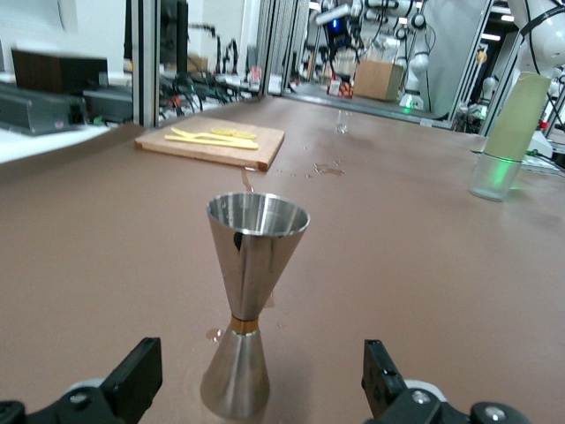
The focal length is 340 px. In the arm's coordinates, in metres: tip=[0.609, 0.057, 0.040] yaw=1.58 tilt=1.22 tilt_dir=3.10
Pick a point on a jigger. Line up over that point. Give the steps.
Jigger: pixel (228, 388)
Where the gripper would land: (254, 415)
Offset right in the picture ≈ -0.016 m
Offset up in the picture ≈ 0.009 m
Picture right, in the arm's axes = (cos(yaw), sin(yaw)) = (cos(1.58), sin(1.58)) = (-0.009, 1.000)
Picture up, in the arm's axes = (-sin(yaw), cos(yaw)) = (-1.000, -0.009)
Move = offset right × picture right + offset up × picture up = -0.016 × (-0.009, 1.000) + 0.009 × (-1.000, -0.009) = (-0.009, -0.016) m
Goal = tip + move = (0.609, 0.057) + (-0.009, -0.016) = (0.600, 0.041) m
Length of the move = √((-0.009)² + (-0.016)²) = 0.018 m
Already lined up (within 0.02 m)? 0.018 < 0.02, so yes
